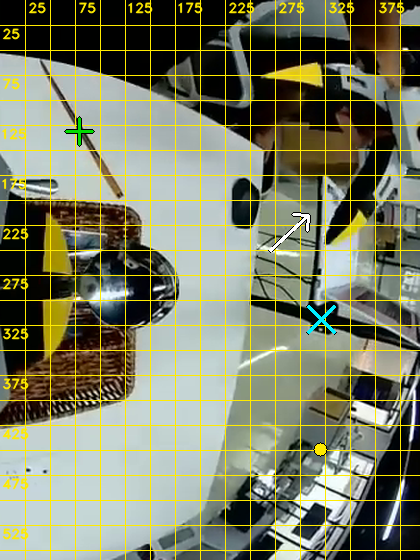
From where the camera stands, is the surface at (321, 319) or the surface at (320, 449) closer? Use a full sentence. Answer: When the surface at (321, 319) and the surface at (320, 449) are compared by distance to the camera, the closer is the surface at (321, 319).
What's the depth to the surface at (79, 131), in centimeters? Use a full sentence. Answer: The image puts the surface at (79, 131) at a depth of 25.5 centimetres.
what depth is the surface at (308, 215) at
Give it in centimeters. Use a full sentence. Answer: Relative to the camera, the surface at (308, 215) sits at a depth of 262.0 centimetres.
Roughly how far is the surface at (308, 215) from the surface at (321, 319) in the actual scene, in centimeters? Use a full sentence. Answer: The segment joining the surface at (308, 215) and the surface at (321, 319) has a length of 226.0 centimetres.
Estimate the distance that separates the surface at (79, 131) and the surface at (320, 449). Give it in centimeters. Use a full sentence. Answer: The real-world distance between the surface at (79, 131) and the surface at (320, 449) is approximately 585.6 centimetres.
